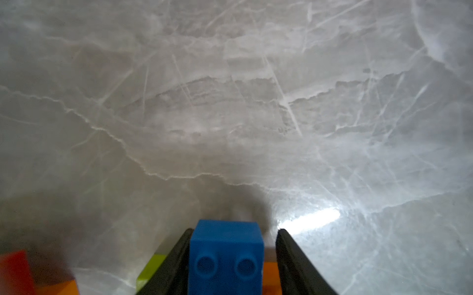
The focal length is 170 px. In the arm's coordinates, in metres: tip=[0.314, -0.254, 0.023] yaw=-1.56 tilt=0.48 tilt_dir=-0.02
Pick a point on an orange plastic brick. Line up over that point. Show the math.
Orange plastic brick: pixel (270, 276)
Where the gripper would land: (235, 239)
Gap right in the image ≈ 0.021 m
Gap up in the image ≈ -0.023 m
Image right, in the arm's axes = (cos(yaw), sin(yaw)) = (cos(-1.56), sin(-1.56)) = (0.011, -1.000)
Image up, in the arm's axes = (-sin(yaw), cos(yaw)) = (1.000, 0.011)
Move = gap right × image right + gap up × image up = 0.021 × (0.011, -1.000) + (-0.023) × (1.000, 0.011) = (-0.023, -0.021) m
New position = tip + move = (0.314, -0.254) + (-0.023, -0.021) = (0.291, -0.275) m
Length of the move = √((-0.023)² + (-0.021)²) = 0.031 m
Lined up already (within 0.02 m)? 0.031 ≥ 0.02, so no
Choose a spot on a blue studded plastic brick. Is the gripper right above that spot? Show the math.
Blue studded plastic brick: pixel (227, 245)
Where the gripper would land: (235, 239)
Gap right in the image ≈ -0.004 m
Gap up in the image ≈ 0.011 m, ignoring height (the point only appears below the landing spot because of the viewpoint)
Image right, in the arm's axes = (cos(yaw), sin(yaw)) = (cos(-1.56), sin(-1.56)) = (0.011, -1.000)
Image up, in the arm's axes = (-sin(yaw), cos(yaw)) = (1.000, 0.011)
Move = gap right × image right + gap up × image up = -0.004 × (0.011, -1.000) + 0.011 × (1.000, 0.011) = (0.011, 0.004) m
New position = tip + move = (0.314, -0.254) + (0.011, 0.004) = (0.325, -0.250) m
Length of the move = √(0.011² + 0.004²) = 0.012 m
Lined up (within 0.02 m)? 0.012 < 0.02, so yes
